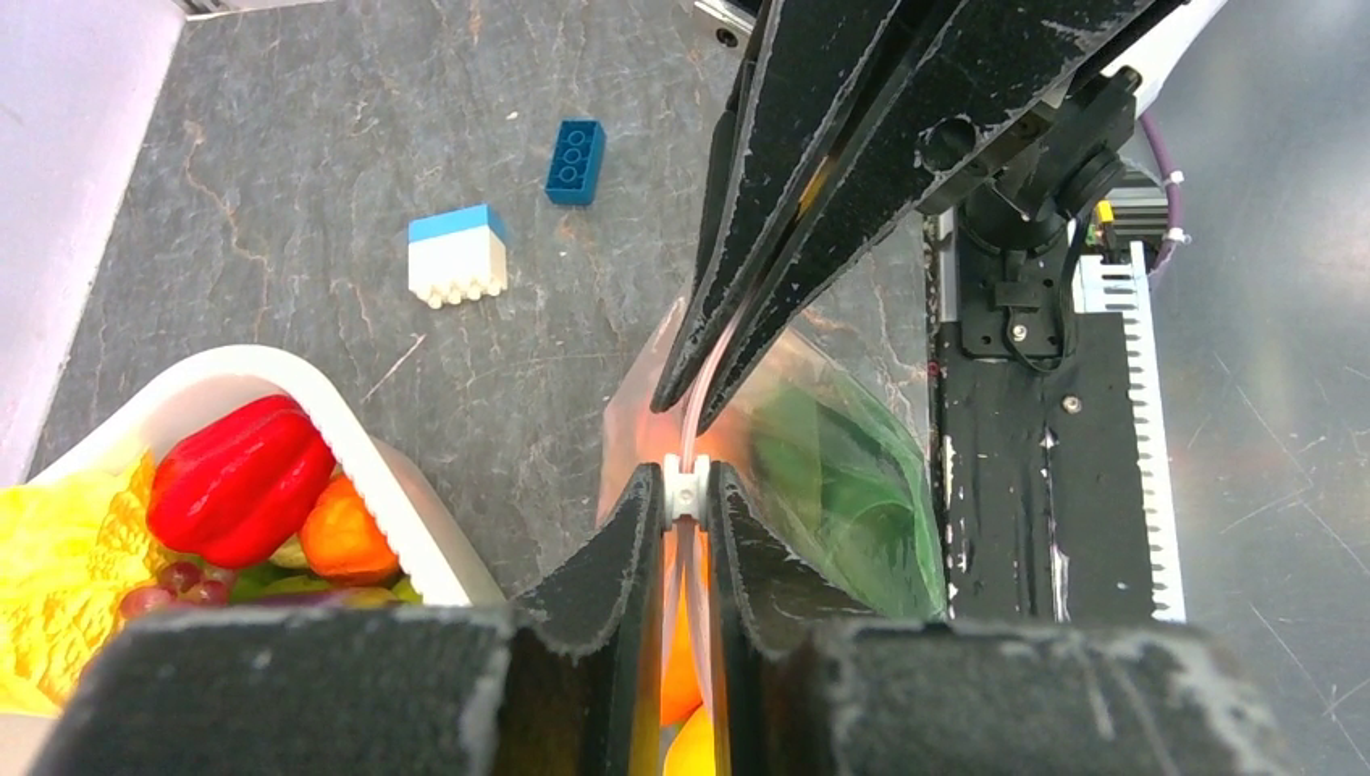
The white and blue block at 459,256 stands 3.2 centimetres high.
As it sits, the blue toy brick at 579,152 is 2.1 centimetres tall.
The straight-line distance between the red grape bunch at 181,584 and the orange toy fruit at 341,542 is 8.1 centimetres.
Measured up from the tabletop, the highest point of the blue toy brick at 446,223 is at 3.1 centimetres.
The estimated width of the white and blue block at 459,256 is 7.0 centimetres.
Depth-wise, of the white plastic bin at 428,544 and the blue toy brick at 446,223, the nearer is the white plastic bin.
